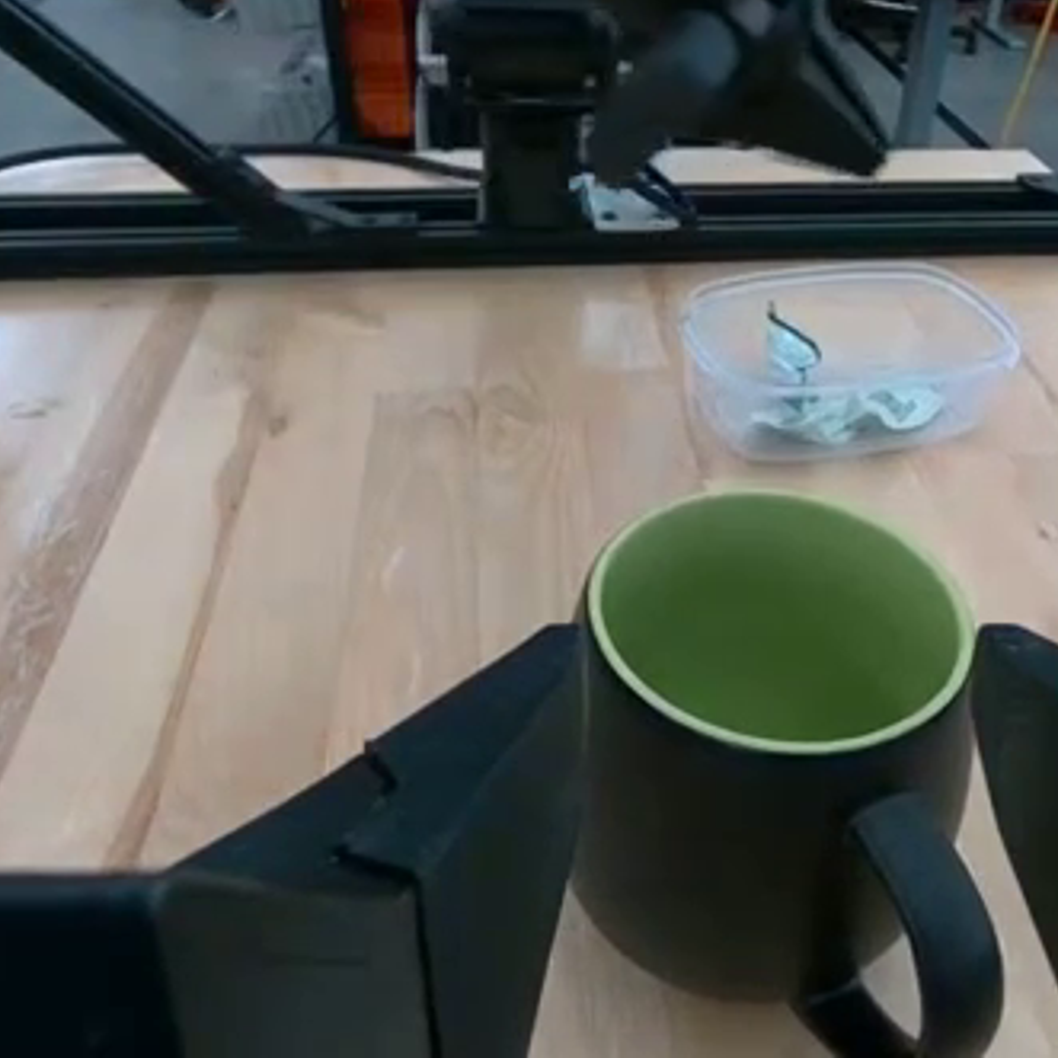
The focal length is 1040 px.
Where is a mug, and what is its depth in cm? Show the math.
Pixel: (781, 631)
Opposite edges: (787, 497), (787, 998)
Size in the image = 998 − 497 = 501 px
Actual size ≈ 11.6 cm
Distance from the camera = focal length × actual size ÷ size in the image = 1040 × 11.6 ÷ 501 = 24.1 cm
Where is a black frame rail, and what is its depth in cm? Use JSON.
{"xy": [241, 225], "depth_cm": 55.4}
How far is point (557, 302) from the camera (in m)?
0.561
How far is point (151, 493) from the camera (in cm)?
41.2
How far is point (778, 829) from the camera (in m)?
0.202
